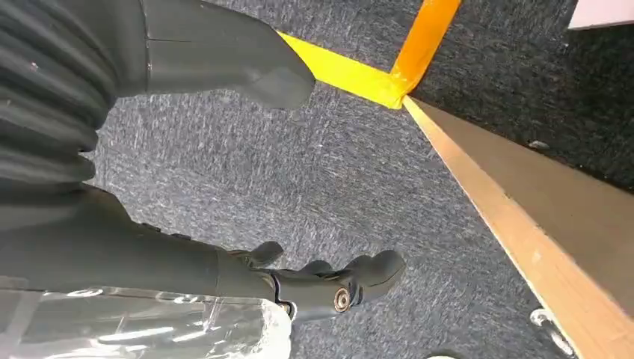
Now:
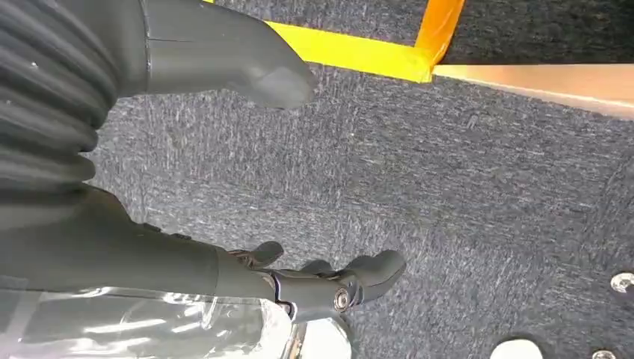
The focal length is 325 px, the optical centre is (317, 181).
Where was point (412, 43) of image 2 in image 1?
[388, 70]
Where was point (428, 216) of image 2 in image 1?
[379, 233]
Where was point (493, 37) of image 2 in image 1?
[462, 78]
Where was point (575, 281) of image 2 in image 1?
[501, 310]
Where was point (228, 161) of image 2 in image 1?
[197, 150]
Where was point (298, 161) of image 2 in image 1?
[265, 162]
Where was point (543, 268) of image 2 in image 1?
[475, 295]
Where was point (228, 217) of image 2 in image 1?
[189, 204]
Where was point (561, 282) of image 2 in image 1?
[489, 309]
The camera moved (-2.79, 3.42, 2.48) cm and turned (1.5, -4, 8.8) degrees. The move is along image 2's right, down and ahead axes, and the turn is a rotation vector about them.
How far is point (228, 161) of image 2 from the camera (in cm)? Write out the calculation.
In image 1: (197, 150)
Lens distortion: small
With the camera's turn undone = (197, 150) rotated by (-1.5, 4, -8.8) degrees = (220, 176)
Disparity in y = 176 − 161 = 15 px
Pixels from centre = 176 − 181 = -5 px
Depth = (focal length × move down − pixels from centre × move ahead) ÷ disparity = (325 × 3.42 − (-5) × 2.48) ÷ 15 = (1111.5 − (-12.4)) ÷ 15 = 1123.9 ÷ 15 = 74.9 cm
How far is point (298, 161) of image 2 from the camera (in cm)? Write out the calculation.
In image 1: (265, 162)
Lens distortion: small
With the camera's turn undone = (265, 162) rotated by (-1.5, 4, -8.8) degrees = (286, 177)
Disparity in y = 177 − 161 = 16 px
Pixels from centre = 177 − 181 = -4 px
Depth = (focal length × move down − pixels from centre × move ahead) ÷ disparity = (325 × 3.42 − (-4) × 2.48) ÷ 16 = (1111.5 − (-9.92)) ÷ 16 = 1121.42 ÷ 16 = 70.1 cm
